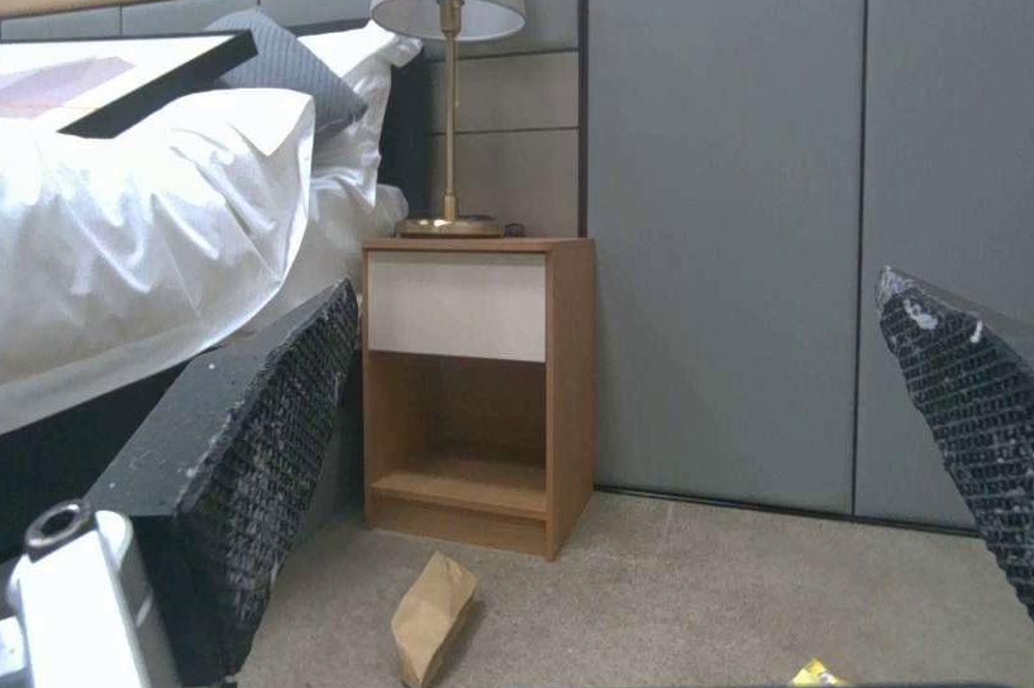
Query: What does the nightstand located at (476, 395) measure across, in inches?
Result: Looks like 17.9 inches.
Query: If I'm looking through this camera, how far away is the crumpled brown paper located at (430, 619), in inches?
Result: Its depth is about 31.5 inches.
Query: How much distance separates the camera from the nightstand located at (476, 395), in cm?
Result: It's about 141.1 centimetres away.
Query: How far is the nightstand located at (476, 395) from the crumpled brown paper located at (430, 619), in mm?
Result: Somewhere around 624 millimetres.
